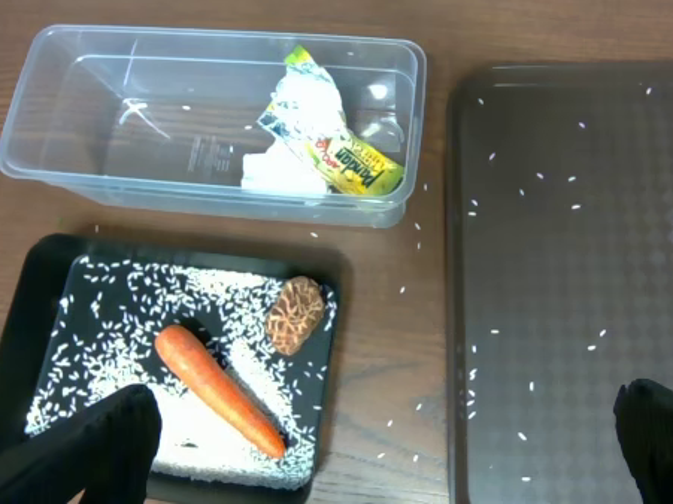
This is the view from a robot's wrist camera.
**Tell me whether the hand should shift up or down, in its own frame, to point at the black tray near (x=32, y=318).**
Down

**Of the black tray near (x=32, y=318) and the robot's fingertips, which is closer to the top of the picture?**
The black tray near (x=32, y=318)

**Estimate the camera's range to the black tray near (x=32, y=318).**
Approx. 16.0 in

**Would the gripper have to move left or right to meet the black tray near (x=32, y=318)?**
Left

